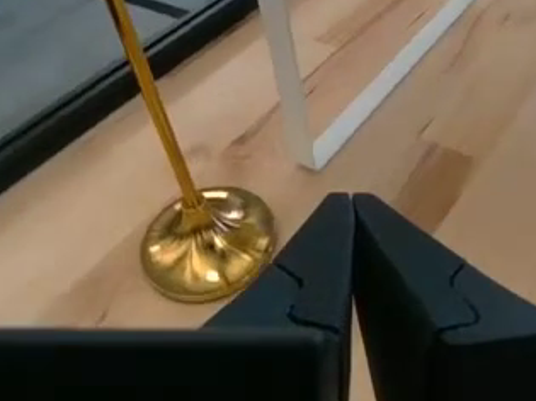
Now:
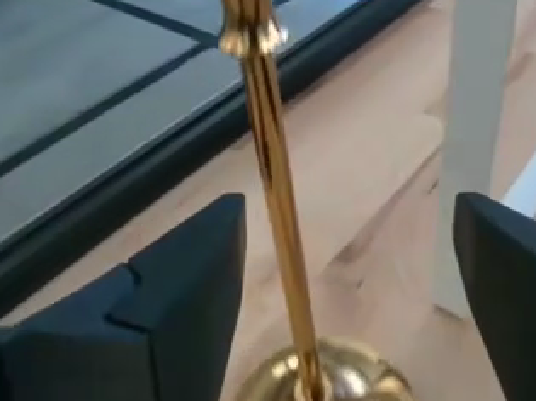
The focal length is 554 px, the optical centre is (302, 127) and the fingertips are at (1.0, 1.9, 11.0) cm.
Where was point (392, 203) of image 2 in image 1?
[277, 105]
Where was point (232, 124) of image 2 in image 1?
[162, 61]
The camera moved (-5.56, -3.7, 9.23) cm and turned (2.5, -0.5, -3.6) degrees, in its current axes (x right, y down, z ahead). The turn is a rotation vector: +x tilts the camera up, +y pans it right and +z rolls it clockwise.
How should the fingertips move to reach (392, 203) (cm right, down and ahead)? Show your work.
In image 1: (277, 105)
Lens distortion: small
With the camera's turn undone = (277, 105) rotated by (-2.5, 0.5, 3.6) degrees = (283, 128)
Shift in x = 283 - 392 = -109 px
Pixels from centre = 283 - 302 = -19 px
Depth = (focal length * move right - pixels from centre * move ahead) / shift = (554 * (-5.56) - (-19) * 9.23) / (-109) = (-3080.24 - (-175.37)) / (-109) = -2904.87 / (-109) = 26.7 cm
Right of the camera = (x - centre x) * depth / focal length = (392 - 302) * 26.7 / 554 = 4.3 cm
Down from the camera = (y - centre y) * depth / focal length = (203 - 127) * 26.7 / 554 = 3.7 cm
Offset = (right, down, depth) - fingertips = (4.3, 3.7, 26.7) - (1.0, 1.9, 11.0) = (3.3, 1.8, 15.7) cm
Between the fingers? no
